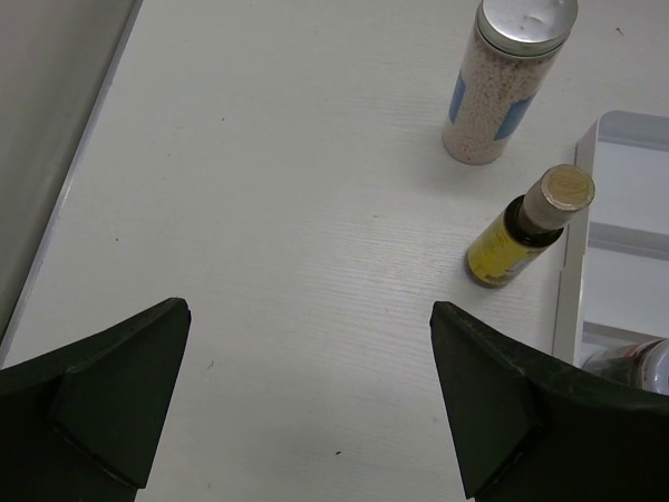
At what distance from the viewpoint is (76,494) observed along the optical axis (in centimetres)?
8.3

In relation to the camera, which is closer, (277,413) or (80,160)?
(277,413)

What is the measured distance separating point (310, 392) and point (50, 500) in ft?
0.944

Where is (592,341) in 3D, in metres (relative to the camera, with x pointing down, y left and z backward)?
(0.071, -0.203, -0.345)

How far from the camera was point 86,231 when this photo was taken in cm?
41.2

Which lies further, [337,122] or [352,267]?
[337,122]

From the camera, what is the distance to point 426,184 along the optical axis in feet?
1.315

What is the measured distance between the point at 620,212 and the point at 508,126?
128 millimetres

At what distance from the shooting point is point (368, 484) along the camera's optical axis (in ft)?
1.085

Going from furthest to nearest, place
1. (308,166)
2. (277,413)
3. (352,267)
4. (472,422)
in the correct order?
(308,166) > (352,267) > (277,413) > (472,422)

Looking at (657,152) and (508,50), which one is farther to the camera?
(657,152)

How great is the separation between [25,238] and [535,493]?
0.513m

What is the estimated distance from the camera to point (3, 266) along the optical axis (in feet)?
1.395

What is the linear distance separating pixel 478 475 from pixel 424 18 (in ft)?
1.516

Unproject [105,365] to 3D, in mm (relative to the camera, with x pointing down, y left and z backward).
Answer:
(25, 50, -94)

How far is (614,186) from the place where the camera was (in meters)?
0.384

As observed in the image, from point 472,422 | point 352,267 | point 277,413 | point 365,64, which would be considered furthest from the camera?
point 365,64

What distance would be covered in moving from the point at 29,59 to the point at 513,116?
1.465 feet

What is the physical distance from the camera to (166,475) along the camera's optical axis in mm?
342

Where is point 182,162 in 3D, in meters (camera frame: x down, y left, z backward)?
(-0.087, 0.149, -0.426)

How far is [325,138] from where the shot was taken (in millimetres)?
422

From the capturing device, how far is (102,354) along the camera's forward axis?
0.307 ft

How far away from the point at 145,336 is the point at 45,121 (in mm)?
444
